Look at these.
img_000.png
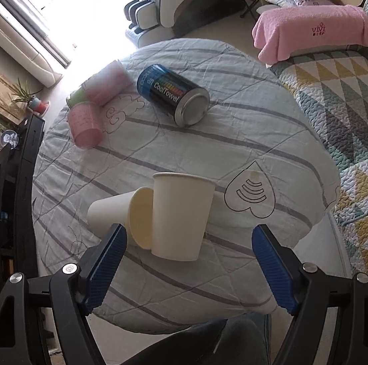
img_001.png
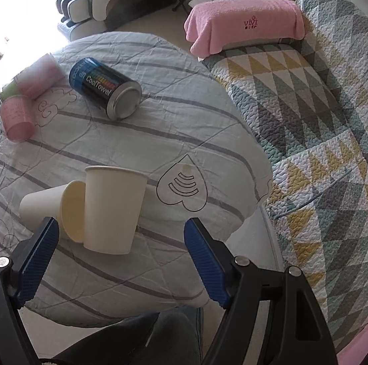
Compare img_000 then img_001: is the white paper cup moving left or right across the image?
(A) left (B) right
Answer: (A)
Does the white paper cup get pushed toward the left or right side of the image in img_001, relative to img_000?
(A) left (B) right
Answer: (A)
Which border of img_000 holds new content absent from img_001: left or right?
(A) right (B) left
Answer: (B)
